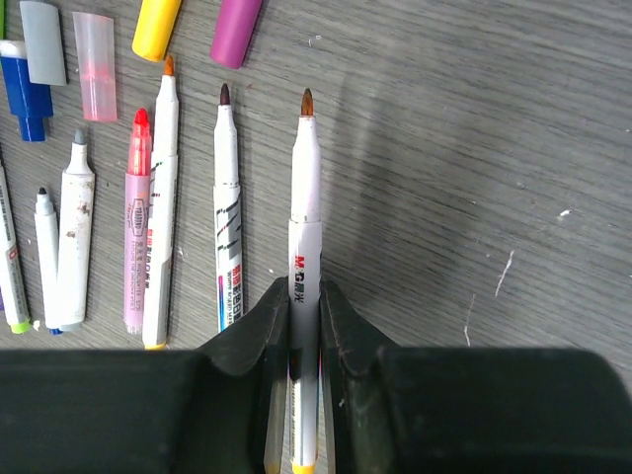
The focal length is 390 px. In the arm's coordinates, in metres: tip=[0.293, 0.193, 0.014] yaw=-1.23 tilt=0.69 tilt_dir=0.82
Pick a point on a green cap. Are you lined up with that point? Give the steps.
Green cap: pixel (21, 328)
Where the gripper would land, going straight down: (309, 283)
Offset right in the picture ~ -0.183 m
Offset up in the picture ~ -0.053 m
Picture right, in the arm's axes = (cos(yaw), sin(yaw)) = (cos(-1.23), sin(-1.23)) = (0.334, -0.942)
Picture up, in the arm's axes = (-sin(yaw), cos(yaw)) = (0.942, 0.334)
Move = offset right * picture right + offset up * picture up = -0.183 * (0.334, -0.942) + (-0.053) * (0.942, 0.334) = (-0.111, 0.155) m
Target = tip + move = (0.293, 0.193) + (-0.111, 0.155) = (0.182, 0.348) m
Length of the move = sqrt((-0.111)**2 + 0.155**2) = 0.191 m
Lined up (within 0.02 m)? 0.191 >= 0.02, so no
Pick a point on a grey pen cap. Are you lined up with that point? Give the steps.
Grey pen cap: pixel (40, 17)
Where the gripper would land, going straight down: (309, 283)
Offset right in the picture ~ -0.108 m
Offset up in the picture ~ 0.102 m
Picture right, in the arm's axes = (cos(yaw), sin(yaw)) = (cos(-1.23), sin(-1.23)) = (0.334, -0.942)
Picture up, in the arm's axes = (-sin(yaw), cos(yaw)) = (0.942, 0.334)
Move = offset right * picture right + offset up * picture up = -0.108 * (0.334, -0.942) + 0.102 * (0.942, 0.334) = (0.060, 0.136) m
Target = tip + move = (0.293, 0.193) + (0.060, 0.136) = (0.353, 0.329) m
Length of the move = sqrt(0.060**2 + 0.136**2) = 0.149 m
Lined up (within 0.02 m)? 0.149 >= 0.02, so no
